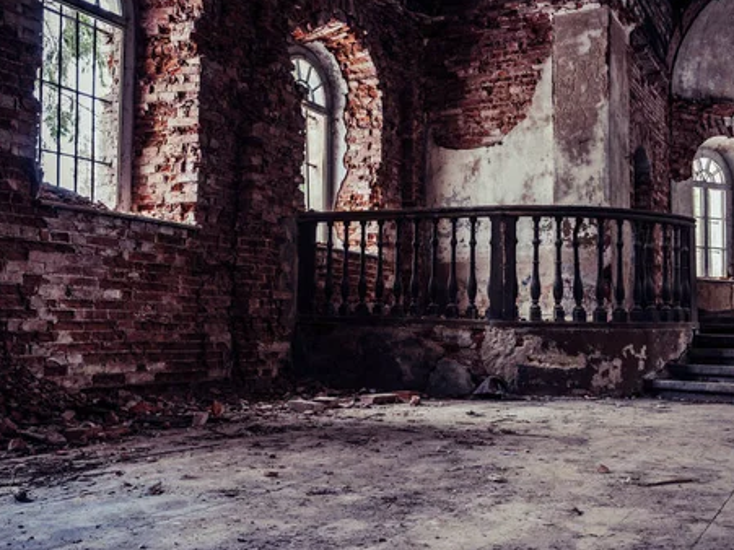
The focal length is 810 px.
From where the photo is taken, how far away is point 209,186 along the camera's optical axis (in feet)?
22.4

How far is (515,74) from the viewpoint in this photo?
979cm

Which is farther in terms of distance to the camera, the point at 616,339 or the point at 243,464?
the point at 616,339

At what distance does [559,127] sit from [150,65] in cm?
479

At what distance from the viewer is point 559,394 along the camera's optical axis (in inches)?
269

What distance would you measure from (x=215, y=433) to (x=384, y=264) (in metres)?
5.15

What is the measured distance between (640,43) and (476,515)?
31.3ft

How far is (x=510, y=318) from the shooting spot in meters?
7.04

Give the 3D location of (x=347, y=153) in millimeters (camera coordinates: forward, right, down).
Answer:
(9651, -230, -1440)

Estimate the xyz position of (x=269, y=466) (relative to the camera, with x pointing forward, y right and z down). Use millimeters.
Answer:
(3580, -427, 838)

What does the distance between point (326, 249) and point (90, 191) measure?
97.5 inches

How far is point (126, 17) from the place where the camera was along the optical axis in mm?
6904

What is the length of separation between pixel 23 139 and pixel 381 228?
338 centimetres

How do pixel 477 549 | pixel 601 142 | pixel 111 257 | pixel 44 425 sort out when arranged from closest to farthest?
pixel 477 549 → pixel 44 425 → pixel 111 257 → pixel 601 142

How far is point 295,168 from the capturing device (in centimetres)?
780

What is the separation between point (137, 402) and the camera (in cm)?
567

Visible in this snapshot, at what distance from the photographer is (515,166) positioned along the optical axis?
9721mm

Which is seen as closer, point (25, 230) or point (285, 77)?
point (25, 230)

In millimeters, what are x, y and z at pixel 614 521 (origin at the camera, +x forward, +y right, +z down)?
(2595, 799, 796)

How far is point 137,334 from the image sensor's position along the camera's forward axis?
20.0 ft

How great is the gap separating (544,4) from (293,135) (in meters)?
3.82

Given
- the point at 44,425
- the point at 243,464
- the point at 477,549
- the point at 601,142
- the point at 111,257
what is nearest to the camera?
the point at 477,549
